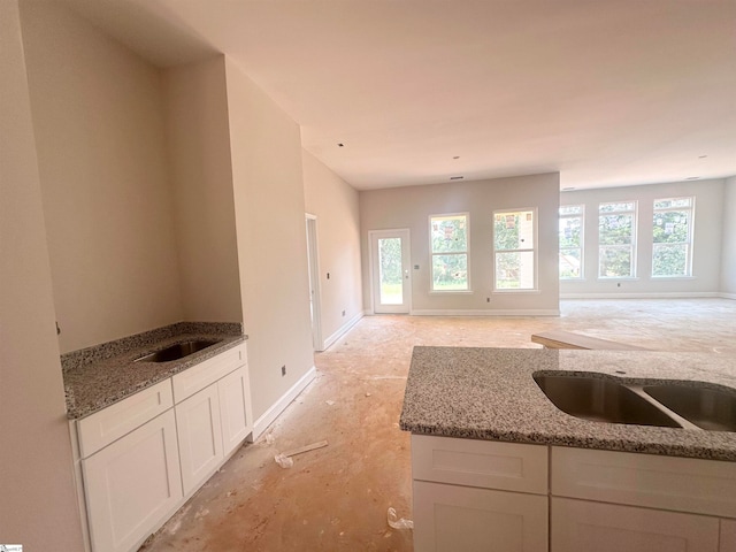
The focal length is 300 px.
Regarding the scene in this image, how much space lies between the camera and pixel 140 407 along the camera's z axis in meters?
1.50

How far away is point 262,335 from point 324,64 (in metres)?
2.21

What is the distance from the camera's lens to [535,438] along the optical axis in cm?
92

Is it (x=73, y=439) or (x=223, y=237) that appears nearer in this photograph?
(x=73, y=439)

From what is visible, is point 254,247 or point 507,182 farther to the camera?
point 507,182

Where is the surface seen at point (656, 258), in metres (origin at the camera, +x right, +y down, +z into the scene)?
(7.30, -0.45, 7.72)

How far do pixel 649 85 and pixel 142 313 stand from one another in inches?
183

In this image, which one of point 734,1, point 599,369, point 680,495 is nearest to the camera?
point 680,495

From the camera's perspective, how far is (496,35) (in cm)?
207

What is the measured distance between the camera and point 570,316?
614cm

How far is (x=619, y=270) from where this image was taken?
26.1 ft

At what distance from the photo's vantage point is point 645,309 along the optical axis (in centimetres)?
650

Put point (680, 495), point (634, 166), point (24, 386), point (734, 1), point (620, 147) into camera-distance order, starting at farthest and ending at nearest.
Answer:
1. point (634, 166)
2. point (620, 147)
3. point (734, 1)
4. point (24, 386)
5. point (680, 495)

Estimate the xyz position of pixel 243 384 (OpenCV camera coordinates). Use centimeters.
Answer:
(-94, 82, 229)

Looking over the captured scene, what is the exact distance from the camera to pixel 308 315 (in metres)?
3.53

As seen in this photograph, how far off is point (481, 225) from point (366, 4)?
540 centimetres

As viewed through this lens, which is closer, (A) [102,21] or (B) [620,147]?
(A) [102,21]

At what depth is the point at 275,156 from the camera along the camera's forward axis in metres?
2.87

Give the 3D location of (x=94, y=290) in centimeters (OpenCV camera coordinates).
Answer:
(-168, 9, 187)

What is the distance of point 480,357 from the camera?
1.63 m

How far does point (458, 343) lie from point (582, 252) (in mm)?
5709

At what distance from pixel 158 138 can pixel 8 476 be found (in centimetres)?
218

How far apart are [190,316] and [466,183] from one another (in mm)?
5929
